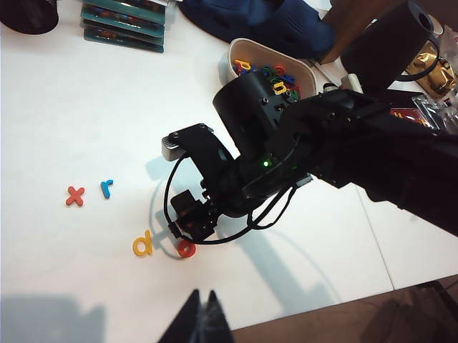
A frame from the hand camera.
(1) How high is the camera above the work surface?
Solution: about 17.0 inches
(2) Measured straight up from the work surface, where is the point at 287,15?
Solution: about 3.9 inches
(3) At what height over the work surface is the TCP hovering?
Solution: about 13.2 inches
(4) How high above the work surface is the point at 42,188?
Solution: about 0.0 inches
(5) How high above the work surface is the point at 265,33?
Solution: about 2.3 inches
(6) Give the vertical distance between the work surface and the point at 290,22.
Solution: about 3.6 inches
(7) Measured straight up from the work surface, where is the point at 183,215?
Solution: about 4.2 inches
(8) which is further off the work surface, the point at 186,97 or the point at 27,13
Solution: the point at 27,13
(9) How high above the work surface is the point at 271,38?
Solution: about 2.1 inches
